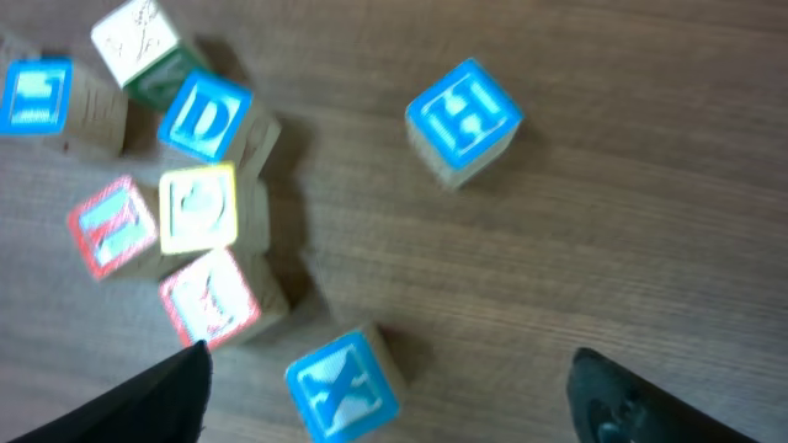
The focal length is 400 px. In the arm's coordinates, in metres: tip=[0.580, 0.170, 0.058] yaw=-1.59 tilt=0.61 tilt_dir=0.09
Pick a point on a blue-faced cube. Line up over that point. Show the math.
Blue-faced cube: at (219, 127)
Going straight down, the gripper lands at: (402, 337)
Error right in the image ≈ -0.067 m
Error up in the image ≈ 0.078 m
Image right, in the arm's axes = (cos(yaw), sin(yaw)) = (cos(-1.59), sin(-1.59)) = (-0.019, -1.000)
Image up, in the arm's axes = (-sin(yaw), cos(yaw)) = (1.000, -0.019)
Move = error right × image right + error up × image up = -0.067 × (-0.019, -1.000) + 0.078 × (1.000, -0.019) = (0.079, 0.066) m
Goal = tip + move = (0.580, 0.170) + (0.079, 0.066) = (0.659, 0.236) m
Distance to move = √(0.079² + 0.066²) = 0.103 m
Lined up before the move (within 0.02 m)? 0.103 ≥ 0.02, so no
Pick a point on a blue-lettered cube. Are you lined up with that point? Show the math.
Blue-lettered cube: at (64, 110)
Going straight down, the gripper lands at: (402, 337)
Error right in the image ≈ -0.132 m
Error up in the image ≈ 0.087 m
Image right, in the arm's axes = (cos(yaw), sin(yaw)) = (cos(-1.59), sin(-1.59)) = (-0.019, -1.000)
Image up, in the arm's axes = (-sin(yaw), cos(yaw)) = (1.000, -0.019)
Move = error right × image right + error up × image up = -0.132 × (-0.019, -1.000) + 0.087 × (1.000, -0.019) = (0.090, 0.130) m
Goal = tip + move = (0.580, 0.170) + (0.090, 0.130) = (0.670, 0.300) m
Distance to move = √(0.090² + 0.130²) = 0.158 m
Lined up (within 0.02 m)? 0.158 ≥ 0.02, so no
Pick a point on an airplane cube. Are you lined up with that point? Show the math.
Airplane cube: at (152, 55)
Going straight down, the gripper lands at: (402, 337)
Error right in the image ≈ -0.097 m
Error up in the image ≈ 0.108 m
Image right, in the arm's axes = (cos(yaw), sin(yaw)) = (cos(-1.59), sin(-1.59)) = (-0.019, -1.000)
Image up, in the arm's axes = (-sin(yaw), cos(yaw)) = (1.000, -0.019)
Move = error right × image right + error up × image up = -0.097 × (-0.019, -1.000) + 0.108 × (1.000, -0.019) = (0.110, 0.095) m
Goal = tip + move = (0.580, 0.170) + (0.110, 0.095) = (0.690, 0.265) m
Distance to move = √(0.110² + 0.095²) = 0.145 m
Lined up (within 0.02 m)? 0.145 ≥ 0.02, so no
